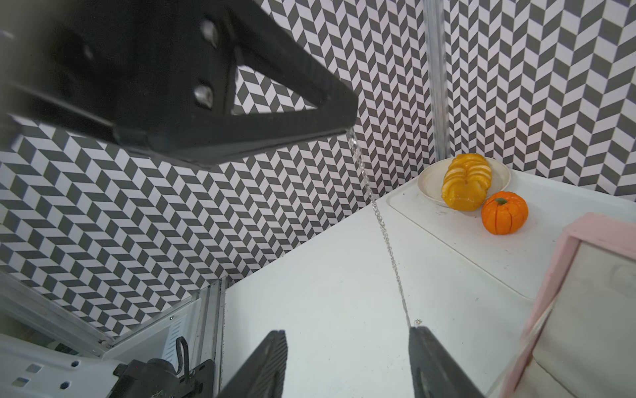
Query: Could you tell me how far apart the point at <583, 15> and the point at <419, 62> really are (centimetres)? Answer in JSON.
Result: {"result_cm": 28.8}
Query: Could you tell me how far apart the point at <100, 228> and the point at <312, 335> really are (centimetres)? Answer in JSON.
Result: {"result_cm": 48.3}
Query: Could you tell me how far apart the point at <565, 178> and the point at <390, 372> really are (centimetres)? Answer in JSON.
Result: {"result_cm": 47.4}
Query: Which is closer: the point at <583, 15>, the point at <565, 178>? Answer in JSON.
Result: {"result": "point at <583, 15>"}
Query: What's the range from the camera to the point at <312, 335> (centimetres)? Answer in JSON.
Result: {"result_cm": 38.9}
